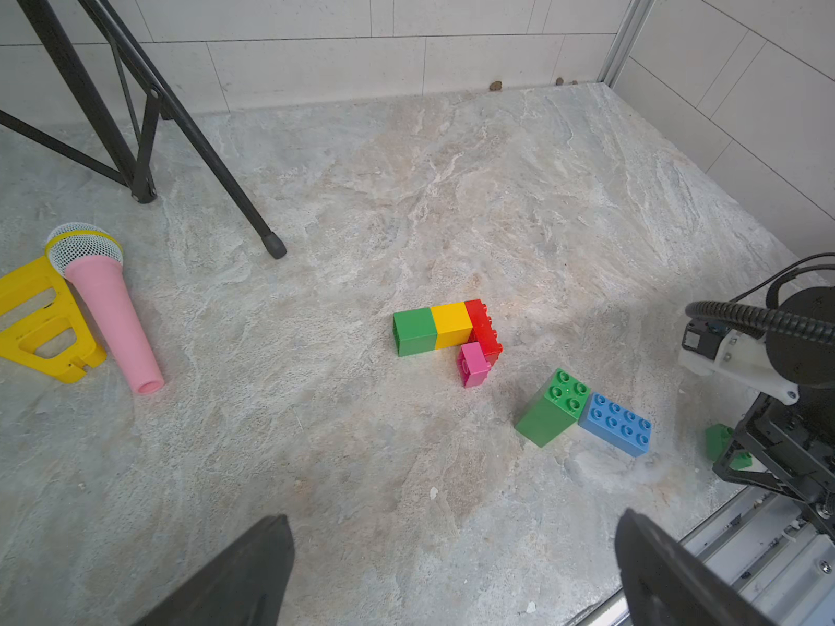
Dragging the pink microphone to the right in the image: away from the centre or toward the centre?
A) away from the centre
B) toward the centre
B) toward the centre
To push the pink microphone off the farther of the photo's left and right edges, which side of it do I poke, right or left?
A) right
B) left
B) left
